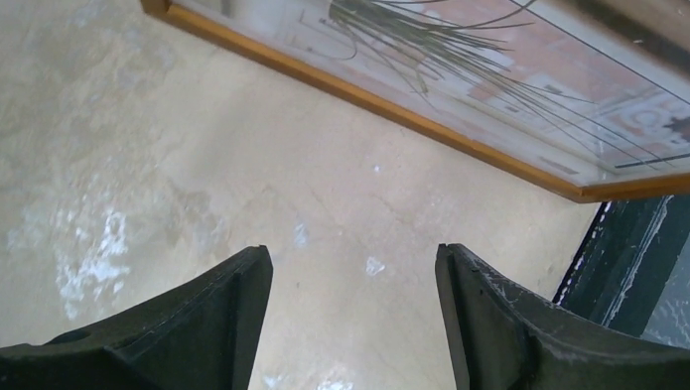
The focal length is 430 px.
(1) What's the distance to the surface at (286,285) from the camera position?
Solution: 0.354 meters
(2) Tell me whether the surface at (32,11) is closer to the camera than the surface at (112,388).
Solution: no
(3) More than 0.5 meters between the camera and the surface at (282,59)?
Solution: no
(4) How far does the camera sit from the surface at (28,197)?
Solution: 0.313 meters
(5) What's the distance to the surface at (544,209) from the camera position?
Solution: 0.416 meters
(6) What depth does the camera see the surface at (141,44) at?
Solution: 0.331 meters
